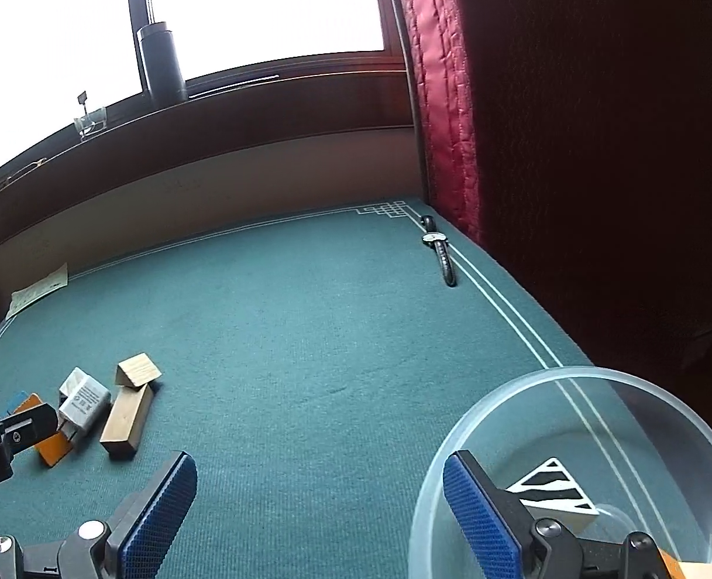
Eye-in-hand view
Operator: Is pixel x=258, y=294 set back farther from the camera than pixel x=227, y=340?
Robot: Yes
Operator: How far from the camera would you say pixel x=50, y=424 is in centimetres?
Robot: Its depth is about 13.1 cm.
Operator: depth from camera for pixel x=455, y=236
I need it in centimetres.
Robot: Roughly 45.7 cm from the viewpoint.
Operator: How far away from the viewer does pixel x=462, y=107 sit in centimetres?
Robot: 38.8 cm from the camera.
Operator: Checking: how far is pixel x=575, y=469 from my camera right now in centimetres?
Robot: Looks like 17.0 cm.
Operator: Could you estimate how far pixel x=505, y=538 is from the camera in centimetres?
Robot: About 6.3 cm.
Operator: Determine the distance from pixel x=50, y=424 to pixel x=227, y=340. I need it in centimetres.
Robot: The distance is about 18.2 cm.
